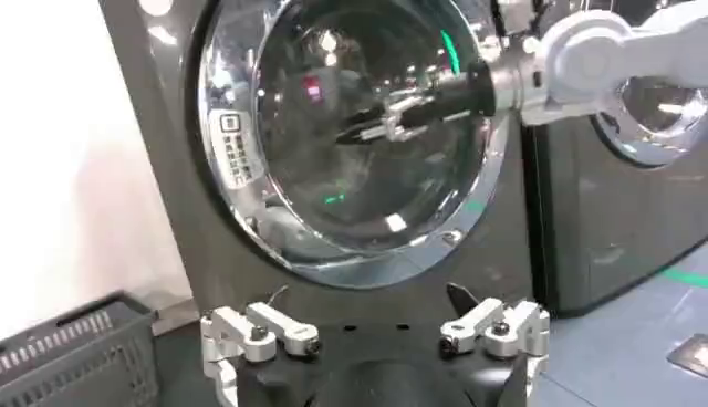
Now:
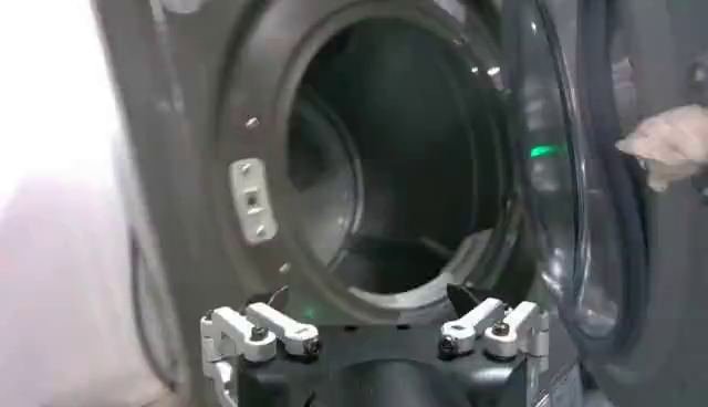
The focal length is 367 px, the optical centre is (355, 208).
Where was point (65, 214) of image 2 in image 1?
[127, 150]
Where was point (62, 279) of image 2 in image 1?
[129, 201]
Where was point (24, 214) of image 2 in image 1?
[99, 150]
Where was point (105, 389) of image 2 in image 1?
[166, 286]
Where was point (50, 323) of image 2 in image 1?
[124, 234]
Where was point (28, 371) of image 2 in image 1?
[113, 266]
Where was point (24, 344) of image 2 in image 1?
[109, 248]
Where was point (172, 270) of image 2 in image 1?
[167, 200]
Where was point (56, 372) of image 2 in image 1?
[132, 269]
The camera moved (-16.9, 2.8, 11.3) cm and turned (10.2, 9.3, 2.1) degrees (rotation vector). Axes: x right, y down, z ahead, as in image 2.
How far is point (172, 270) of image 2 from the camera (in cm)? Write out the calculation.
Match in image 1: (167, 200)
Lens distortion: small
Without the rotation = (167, 200) rotated by (-10.2, -9.3, -2.1) degrees = (82, 278)
Parallax in x = 82 - 172 = -90 px
Pixels from centre = 82 - 355 = -273 px
Depth = (focal length · move right - pixels from centre · move ahead) / parallax = (367 · (-16.9) - (-273) · 11.3) / (-90) = (-6202.3 - (-3084.9)) / (-90) = -3117.4 / (-90) = 34.6 cm
